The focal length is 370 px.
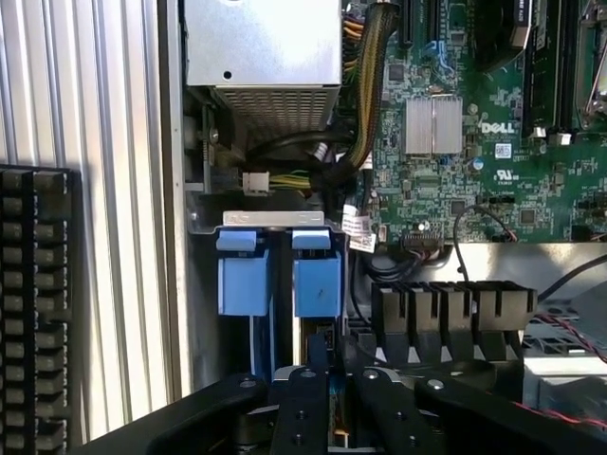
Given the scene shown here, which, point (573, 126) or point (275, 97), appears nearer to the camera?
point (275, 97)

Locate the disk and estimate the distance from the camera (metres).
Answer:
(316, 277), 0.167 metres

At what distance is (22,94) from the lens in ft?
1.03

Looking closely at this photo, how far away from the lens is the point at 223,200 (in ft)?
0.64

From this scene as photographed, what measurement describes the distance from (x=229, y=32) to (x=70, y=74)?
241 mm

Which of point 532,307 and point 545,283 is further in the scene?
point 545,283

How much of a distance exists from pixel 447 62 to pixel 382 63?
107mm

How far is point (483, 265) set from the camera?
32.0 centimetres

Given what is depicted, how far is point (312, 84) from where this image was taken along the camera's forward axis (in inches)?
5.92

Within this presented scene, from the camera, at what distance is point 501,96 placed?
0.29 m

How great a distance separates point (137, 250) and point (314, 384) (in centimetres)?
27.4

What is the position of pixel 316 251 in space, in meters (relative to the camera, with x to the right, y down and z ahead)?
(0.006, 0.009, 0.170)

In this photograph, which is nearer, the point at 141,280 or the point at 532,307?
the point at 532,307

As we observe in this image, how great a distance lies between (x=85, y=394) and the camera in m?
0.34

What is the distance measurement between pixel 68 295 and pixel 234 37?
0.26m

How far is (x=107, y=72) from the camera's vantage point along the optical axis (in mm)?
314

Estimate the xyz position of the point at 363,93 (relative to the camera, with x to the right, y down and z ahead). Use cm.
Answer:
(3.5, -8.1, 21.7)

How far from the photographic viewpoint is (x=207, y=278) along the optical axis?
0.592 feet
